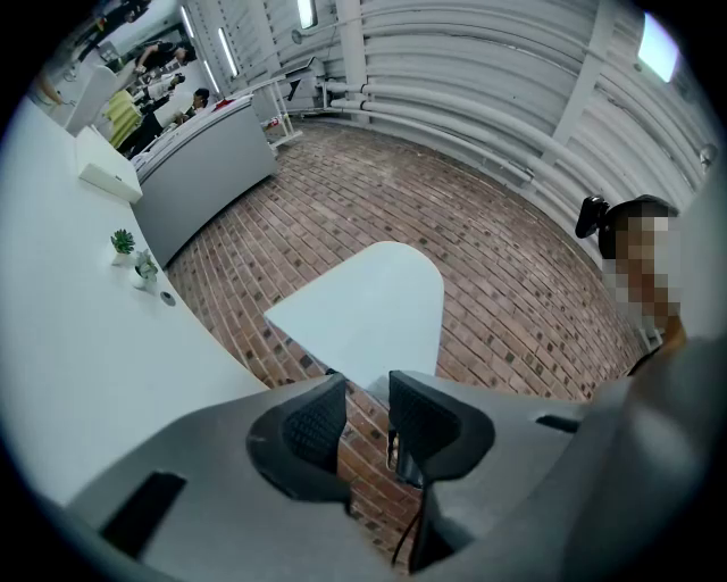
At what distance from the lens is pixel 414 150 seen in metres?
1.18

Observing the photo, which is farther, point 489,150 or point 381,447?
point 489,150

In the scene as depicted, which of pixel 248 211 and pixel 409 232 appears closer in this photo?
pixel 409 232

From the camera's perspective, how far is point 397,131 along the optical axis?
137.7 cm

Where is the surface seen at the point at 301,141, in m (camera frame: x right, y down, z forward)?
(-0.673, -1.562, 1.419)

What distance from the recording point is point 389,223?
833 mm

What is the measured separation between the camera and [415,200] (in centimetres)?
89.6

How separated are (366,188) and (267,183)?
0.81 metres

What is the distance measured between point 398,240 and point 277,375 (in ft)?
2.54

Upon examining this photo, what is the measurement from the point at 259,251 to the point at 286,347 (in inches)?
21.31

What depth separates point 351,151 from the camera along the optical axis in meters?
1.20

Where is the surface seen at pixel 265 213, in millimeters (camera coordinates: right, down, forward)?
(-640, -488, 955)

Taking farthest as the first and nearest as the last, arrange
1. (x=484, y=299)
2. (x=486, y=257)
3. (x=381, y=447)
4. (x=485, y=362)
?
(x=486, y=257)
(x=484, y=299)
(x=485, y=362)
(x=381, y=447)

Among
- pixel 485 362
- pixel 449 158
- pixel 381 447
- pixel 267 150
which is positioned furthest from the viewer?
pixel 449 158

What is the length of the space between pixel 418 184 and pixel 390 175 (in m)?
0.20

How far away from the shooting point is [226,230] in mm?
933

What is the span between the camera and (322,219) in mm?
876

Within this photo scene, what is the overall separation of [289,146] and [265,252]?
1.46 meters

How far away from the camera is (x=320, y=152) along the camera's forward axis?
1243 mm

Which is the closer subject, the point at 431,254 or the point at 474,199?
the point at 431,254

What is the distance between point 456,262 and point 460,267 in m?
0.03

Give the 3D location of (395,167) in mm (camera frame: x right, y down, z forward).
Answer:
(214, -861, 1057)

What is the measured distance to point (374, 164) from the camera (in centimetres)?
108.9
